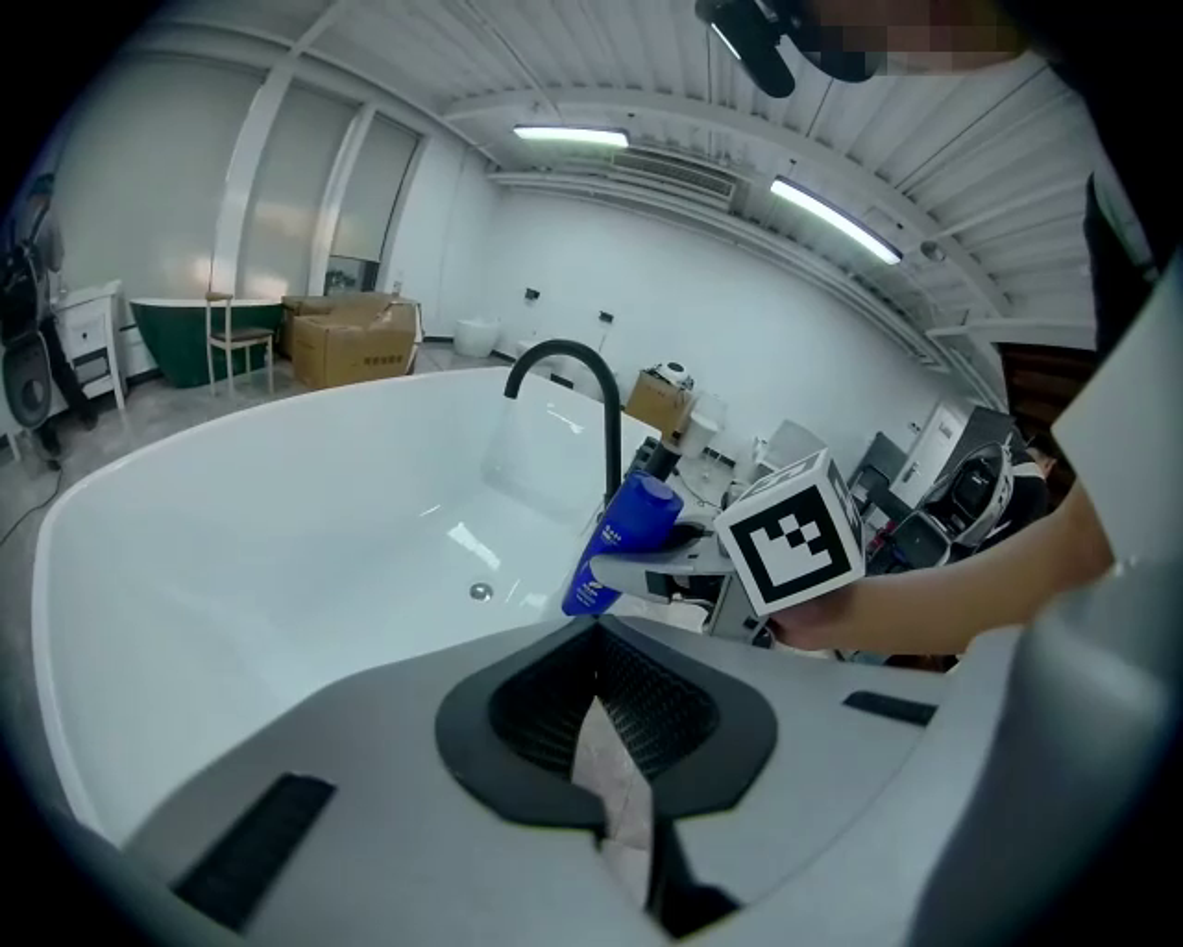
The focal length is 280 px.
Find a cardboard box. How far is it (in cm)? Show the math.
Position in the image: (662, 405)
Endpoints: (633, 393), (684, 420)
Apparent span = √((684 - 633)² + (420 - 393)²) = 58 px
Actual span ≈ 61.6 cm
Distance from the camera = focal length × actual span / apparent span = 280 × 61.6 / 58 = 297.4 cm
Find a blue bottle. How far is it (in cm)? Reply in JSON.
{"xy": [642, 511], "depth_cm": 21.8}
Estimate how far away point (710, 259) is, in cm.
272.6
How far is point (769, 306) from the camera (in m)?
2.726
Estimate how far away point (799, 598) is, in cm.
12.8
